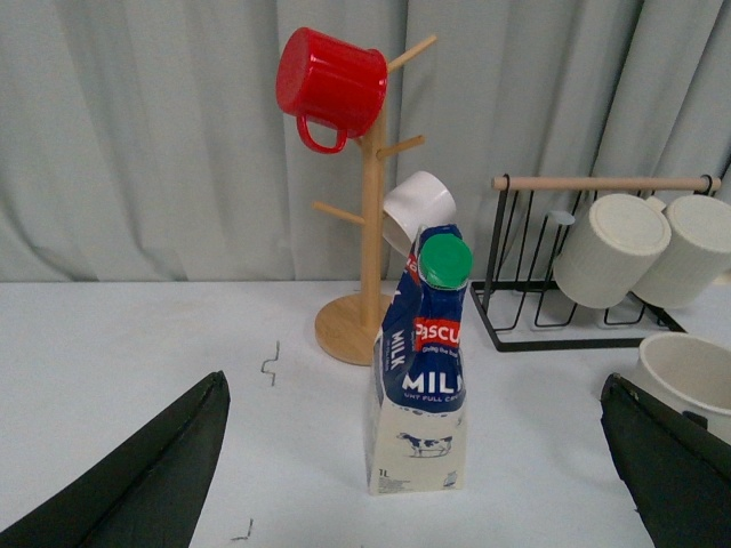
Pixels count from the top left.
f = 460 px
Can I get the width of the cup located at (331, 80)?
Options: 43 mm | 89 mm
89 mm

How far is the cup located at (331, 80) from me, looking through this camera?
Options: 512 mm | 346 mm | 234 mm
346 mm

